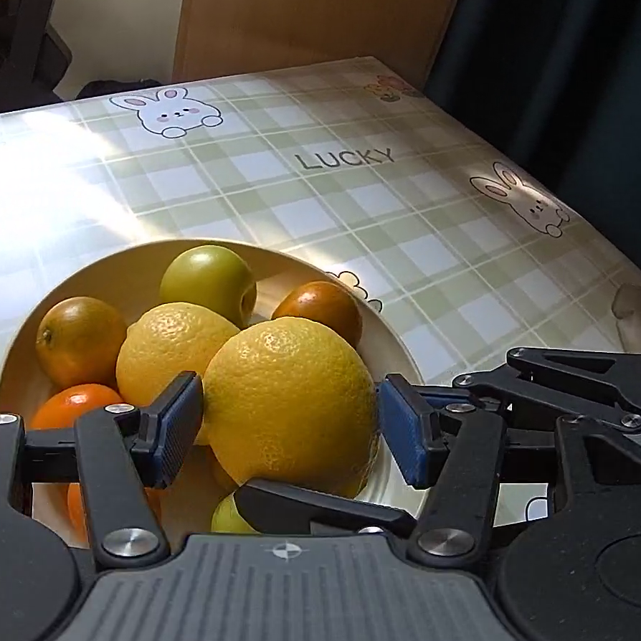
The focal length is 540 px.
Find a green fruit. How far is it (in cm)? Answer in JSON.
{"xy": [206, 276], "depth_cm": 24.2}
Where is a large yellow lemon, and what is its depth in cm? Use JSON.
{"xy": [292, 409], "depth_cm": 13.9}
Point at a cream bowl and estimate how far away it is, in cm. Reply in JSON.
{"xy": [20, 369], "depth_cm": 20.9}
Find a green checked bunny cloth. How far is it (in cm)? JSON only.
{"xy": [371, 197], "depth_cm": 38.8}
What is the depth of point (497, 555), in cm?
5.6
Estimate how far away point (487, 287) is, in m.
0.344
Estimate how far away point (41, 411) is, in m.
0.189
